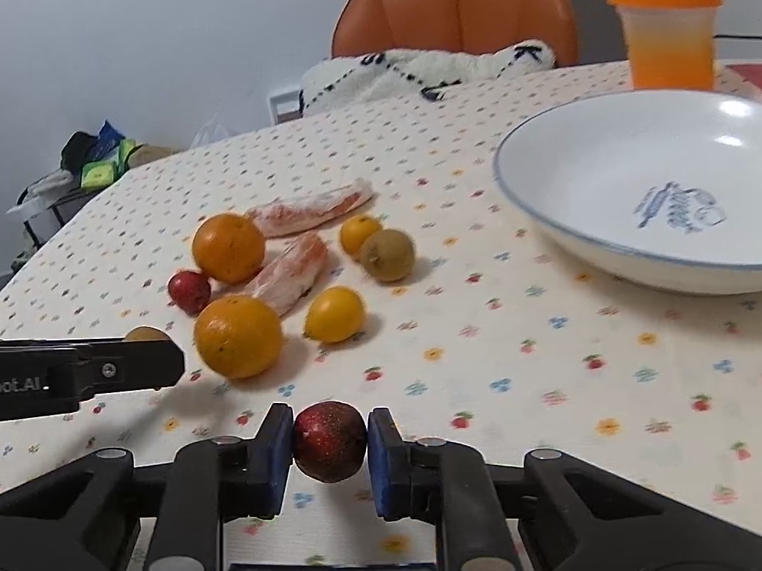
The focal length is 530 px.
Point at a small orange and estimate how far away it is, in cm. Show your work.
Pixel: (229, 248)
Edges: (218, 280), (239, 215)
Size in pixels = √((239 − 218)² + (280 − 215)²) = 68 px
Actual size ≈ 3.9 cm
Depth = focal length × actual size / size in pixels = 530 × 3.9 / 68 = 30.4 cm
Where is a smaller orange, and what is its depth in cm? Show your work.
Pixel: (355, 229)
Edges: (342, 249), (371, 216)
Size in pixels = √((371 − 342)² + (249 − 216)²) = 44 px
Actual size ≈ 2.3 cm
Depth = focal length × actual size / size in pixels = 530 × 2.3 / 44 = 27.7 cm
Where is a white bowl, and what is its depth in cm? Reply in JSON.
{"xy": [711, 194], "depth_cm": 23.4}
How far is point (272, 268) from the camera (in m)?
0.267
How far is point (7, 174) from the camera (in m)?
2.068
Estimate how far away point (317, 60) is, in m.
1.671
